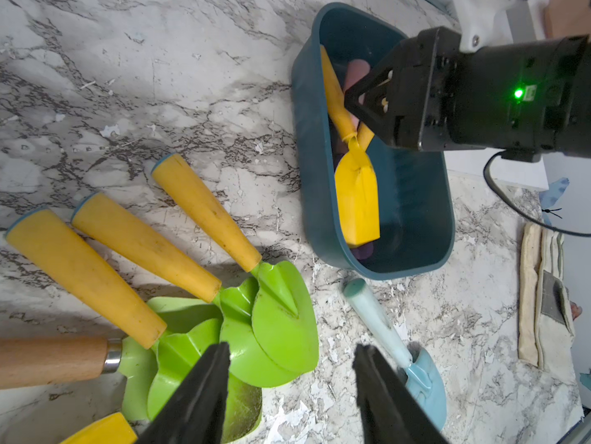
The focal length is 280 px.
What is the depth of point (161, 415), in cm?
6.4
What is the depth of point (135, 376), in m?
0.183
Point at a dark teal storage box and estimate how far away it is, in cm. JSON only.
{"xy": [412, 247], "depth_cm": 31.3}
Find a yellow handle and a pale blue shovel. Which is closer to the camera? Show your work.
Yellow handle: pixel (175, 176), depth ≈ 20.1 cm
Pale blue shovel: pixel (424, 384), depth ≈ 30.6 cm
Comparison: 20.1 < 30.6
Answer: yellow handle
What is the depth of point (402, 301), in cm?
33.1
